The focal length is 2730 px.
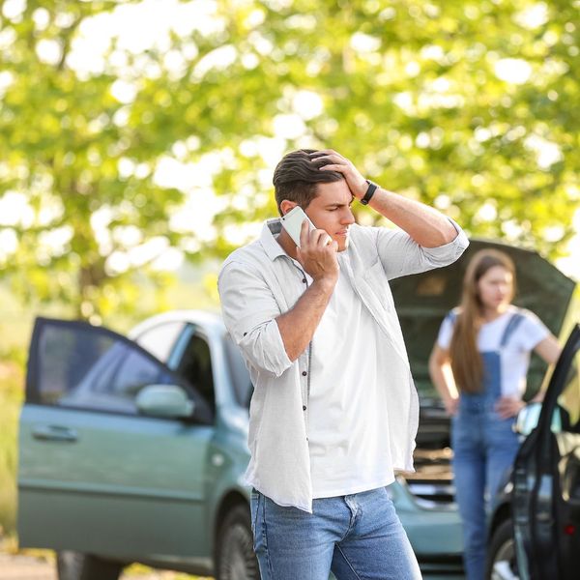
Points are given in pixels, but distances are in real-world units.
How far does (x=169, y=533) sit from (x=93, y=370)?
4.18 feet

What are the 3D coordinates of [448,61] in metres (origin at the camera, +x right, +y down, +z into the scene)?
(1.44, -2.08, 24.83)

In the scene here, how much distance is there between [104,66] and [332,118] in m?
2.67

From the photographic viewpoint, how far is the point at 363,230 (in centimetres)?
790

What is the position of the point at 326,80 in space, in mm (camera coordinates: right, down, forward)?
(370, -2138, 27854)

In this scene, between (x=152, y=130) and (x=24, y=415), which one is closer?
(x=24, y=415)

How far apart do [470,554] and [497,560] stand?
80cm

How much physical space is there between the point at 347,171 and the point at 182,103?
20.0 meters

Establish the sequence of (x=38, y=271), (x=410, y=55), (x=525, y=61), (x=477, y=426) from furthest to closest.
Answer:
(x=38, y=271) → (x=410, y=55) → (x=525, y=61) → (x=477, y=426)

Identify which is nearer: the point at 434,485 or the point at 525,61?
the point at 434,485

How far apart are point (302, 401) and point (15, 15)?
23962 millimetres

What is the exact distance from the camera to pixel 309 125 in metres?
28.4

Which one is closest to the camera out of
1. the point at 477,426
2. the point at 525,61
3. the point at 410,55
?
the point at 477,426

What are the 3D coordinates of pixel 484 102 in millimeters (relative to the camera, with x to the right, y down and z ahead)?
(1724, -1656, 24134)

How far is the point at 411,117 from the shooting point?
22972 millimetres

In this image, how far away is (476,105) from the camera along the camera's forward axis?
23582mm

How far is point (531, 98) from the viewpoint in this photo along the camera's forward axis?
21112mm

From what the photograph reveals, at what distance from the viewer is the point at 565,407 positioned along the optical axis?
38.4 ft

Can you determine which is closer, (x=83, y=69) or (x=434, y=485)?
(x=434, y=485)

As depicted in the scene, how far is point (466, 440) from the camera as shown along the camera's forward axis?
13636 mm

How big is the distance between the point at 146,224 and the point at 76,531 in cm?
1640

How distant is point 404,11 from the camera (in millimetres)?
24861

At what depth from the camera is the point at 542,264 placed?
557 inches
